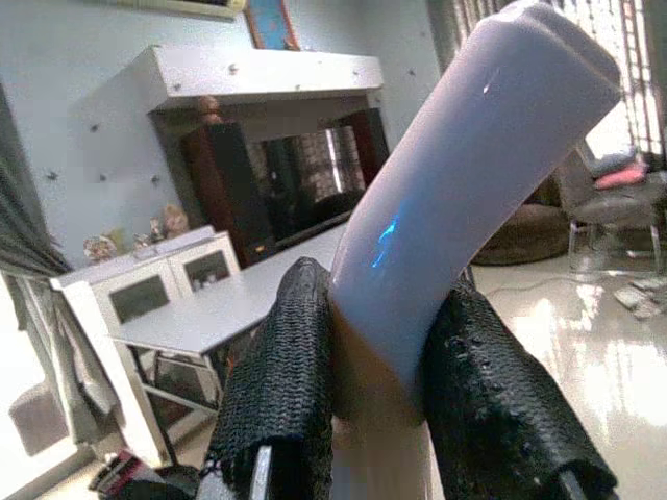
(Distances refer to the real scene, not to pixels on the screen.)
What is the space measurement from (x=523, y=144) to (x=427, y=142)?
0.048 feet

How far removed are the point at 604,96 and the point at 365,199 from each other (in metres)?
0.041

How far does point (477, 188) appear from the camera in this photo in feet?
0.220

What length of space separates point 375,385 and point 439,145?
44mm

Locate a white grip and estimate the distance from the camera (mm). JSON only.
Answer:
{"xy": [470, 177], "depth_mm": 67}

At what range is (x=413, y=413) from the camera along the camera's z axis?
0.079 meters

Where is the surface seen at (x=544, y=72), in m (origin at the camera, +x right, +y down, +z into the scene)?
(0.031, -0.026, 0.062)

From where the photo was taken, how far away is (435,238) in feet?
0.226

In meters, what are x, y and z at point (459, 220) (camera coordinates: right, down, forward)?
(0.020, -0.004, 0.069)

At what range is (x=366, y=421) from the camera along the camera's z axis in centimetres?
8.1

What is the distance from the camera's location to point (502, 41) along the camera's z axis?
0.064m

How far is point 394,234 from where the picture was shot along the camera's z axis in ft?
0.230

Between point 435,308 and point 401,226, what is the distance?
0.050 ft

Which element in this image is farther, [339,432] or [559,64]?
[339,432]

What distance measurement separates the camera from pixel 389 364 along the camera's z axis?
0.075 m

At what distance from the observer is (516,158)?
6.6 centimetres
